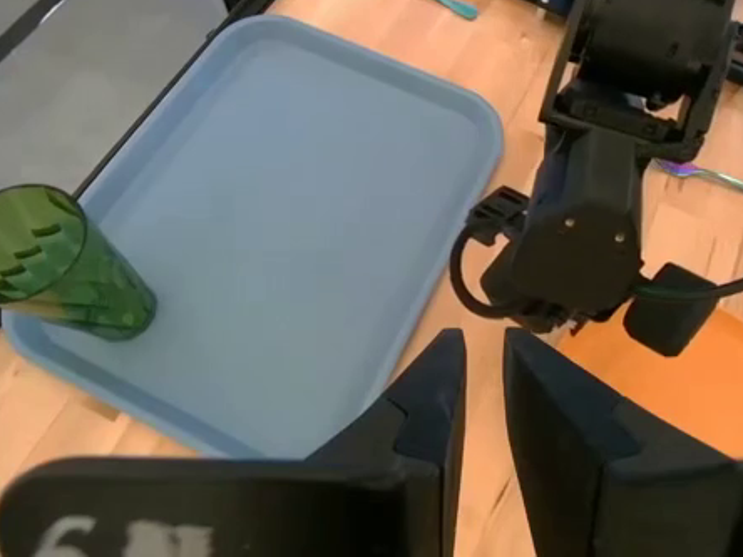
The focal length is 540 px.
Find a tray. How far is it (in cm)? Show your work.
Pixel: (280, 198)
Edge pixels: (154, 425), (354, 46)
Span in pixels = sqrt((354 - 154)^2 + (425 - 46)^2) = 429 px
Actual span ≈ 45.4 cm
Depth = focal length * actual span / span in pixels = 540 * 45.4 / 429 = 57.1 cm
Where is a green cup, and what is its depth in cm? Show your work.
Pixel: (34, 263)
Edge pixels: (38, 317), (73, 201)
Span in pixels = sqrt((73 - 38)^2 + (317 - 201)^2) = 121 px
Actual span ≈ 8.5 cm
Depth = focal length * actual span / span in pixels = 540 * 8.5 / 121 = 37.9 cm
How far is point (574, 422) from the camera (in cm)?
6.6
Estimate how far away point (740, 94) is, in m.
0.671
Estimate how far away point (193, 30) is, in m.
1.779
